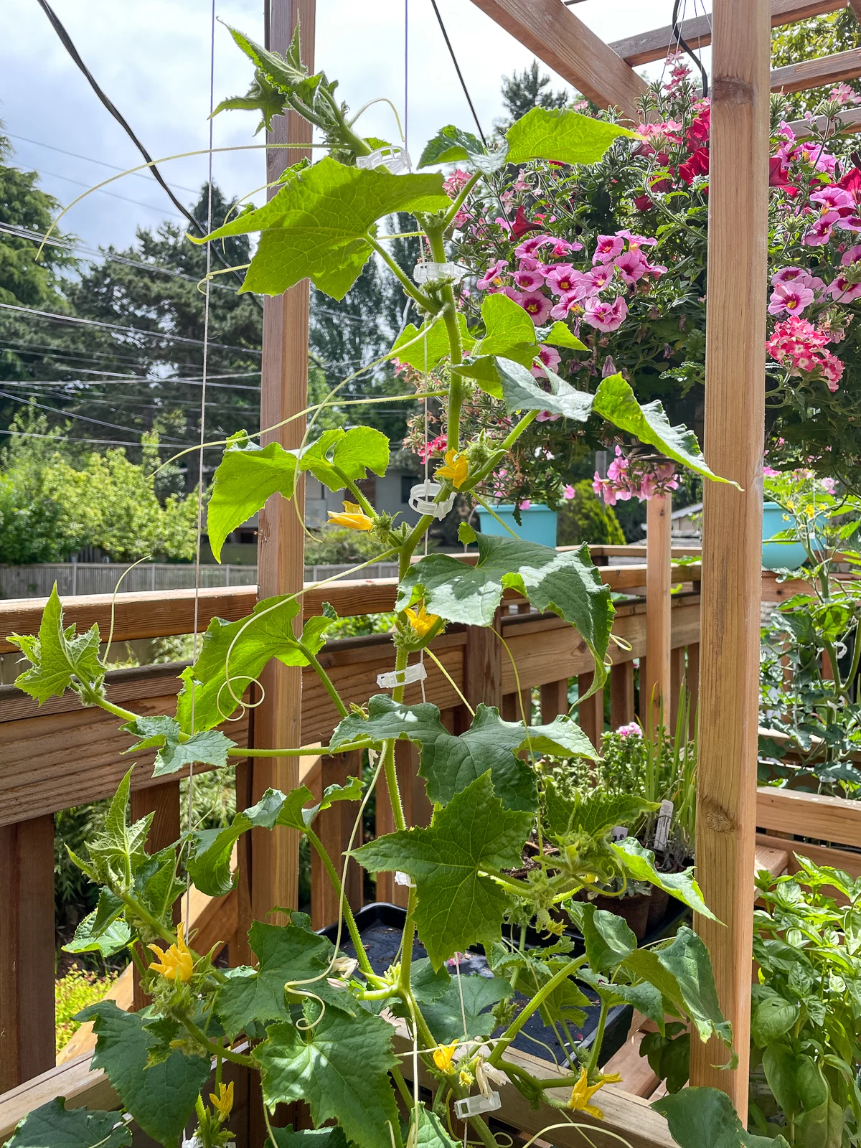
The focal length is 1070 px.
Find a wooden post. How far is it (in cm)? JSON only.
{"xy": [658, 610], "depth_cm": 397.0}
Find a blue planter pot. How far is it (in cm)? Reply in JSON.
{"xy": [529, 520], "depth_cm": 318.1}
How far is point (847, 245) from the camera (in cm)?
218.9
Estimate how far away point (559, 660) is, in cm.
350.8
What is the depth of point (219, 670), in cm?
177.5
